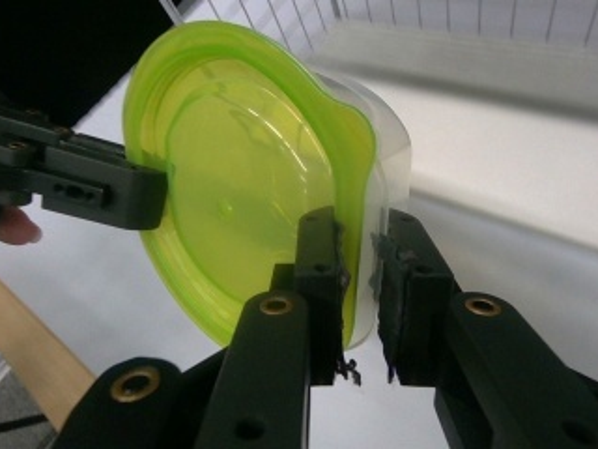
[request] Which of the two, the surface at [397, 421] or the surface at [247, 135], is further from the camera?
[reply] surface at [397, 421]
[request] Which of the two, the surface at [391, 281] or the surface at [180, 105], is further from the camera?
[reply] surface at [180, 105]
[request] Which of the two, the surface at [75, 154] or the surface at [578, 75], is further from the camera?
[reply] surface at [578, 75]
